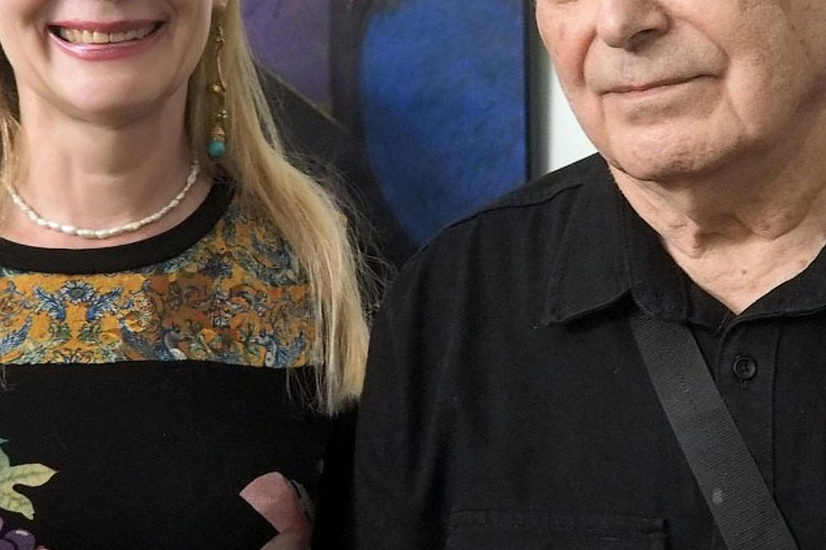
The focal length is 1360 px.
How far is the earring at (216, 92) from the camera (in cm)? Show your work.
Edge pixels: (217, 22), (216, 163)
True size ≈ 8.8 cm
Size in the image = sqrt((217 - 216)^2 + (163 - 22)^2) = 141 px
Depth = focal length * true size / size in the image = 1360 * 8.8 / 141 = 84.9 cm
